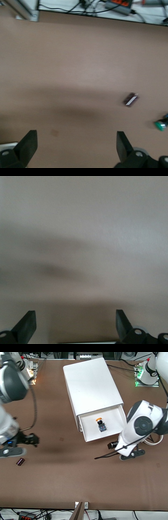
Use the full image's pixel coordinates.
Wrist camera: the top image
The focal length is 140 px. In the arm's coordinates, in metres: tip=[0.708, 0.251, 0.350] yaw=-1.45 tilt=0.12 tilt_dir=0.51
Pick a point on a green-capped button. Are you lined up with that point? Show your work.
Green-capped button: at (166, 120)
Where the gripper would land: (87, 99)
Offset right in the picture ≈ 0.283 m
Offset up in the picture ≈ -0.077 m
Picture right, in the arm's axes = (cos(yaw), sin(yaw)) = (cos(-1.45), sin(-1.45)) = (0.121, -0.993)
Picture up, in the arm's axes = (-sin(yaw), cos(yaw)) = (0.993, 0.121)
Move = offset right × picture right + offset up × picture up = 0.283 × (0.121, -0.993) + (-0.077) × (0.993, 0.121) = (-0.042, -0.290) m
Target = tip + move = (0.708, 0.251) + (-0.042, -0.290) = (0.666, -0.039) m
Length of the move = √((-0.042)² + (-0.290)²) = 0.293 m
Lined up (within 0.02 m)? 0.293 ≥ 0.02, so no
